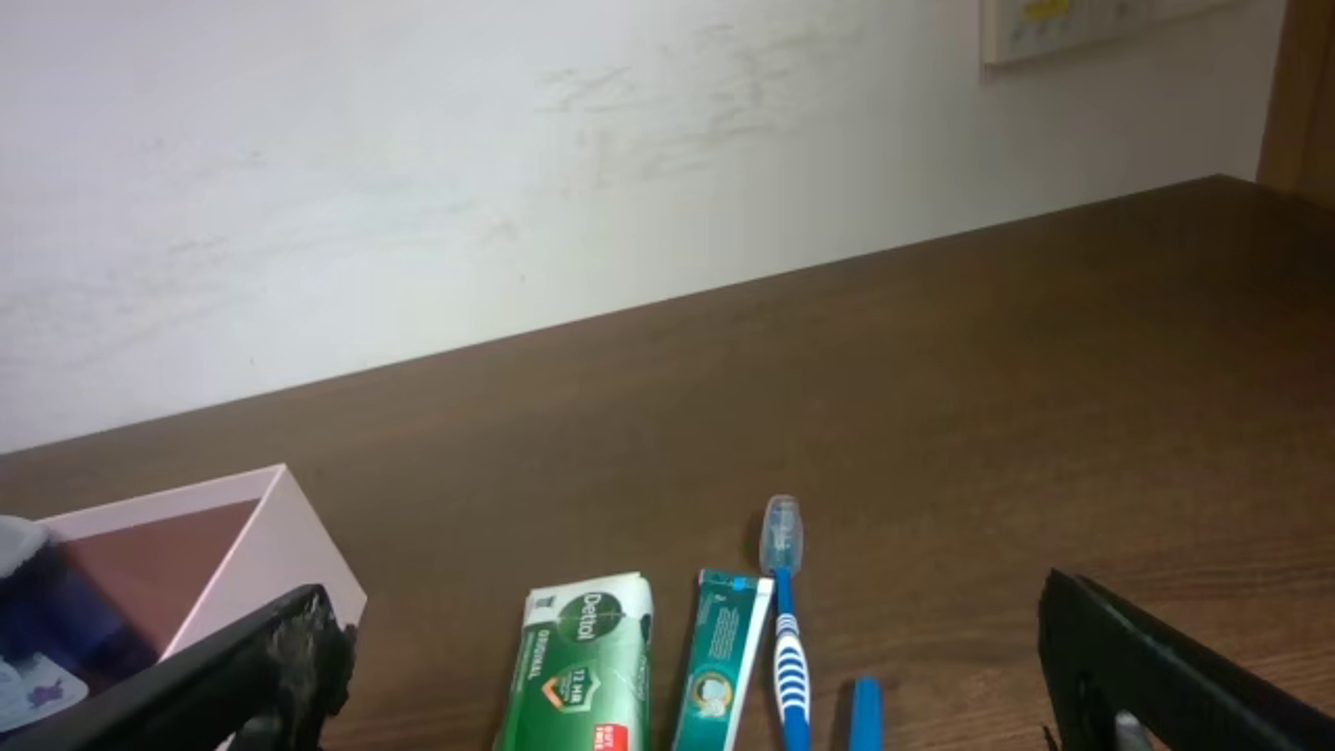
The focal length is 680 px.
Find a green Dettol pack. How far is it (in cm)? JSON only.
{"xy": [576, 710], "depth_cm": 24.2}
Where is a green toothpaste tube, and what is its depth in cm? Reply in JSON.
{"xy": [731, 608], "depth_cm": 29.1}
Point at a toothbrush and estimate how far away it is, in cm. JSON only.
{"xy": [781, 535], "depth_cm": 31.1}
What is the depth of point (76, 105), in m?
0.514
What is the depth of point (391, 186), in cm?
56.1
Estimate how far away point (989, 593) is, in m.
0.285
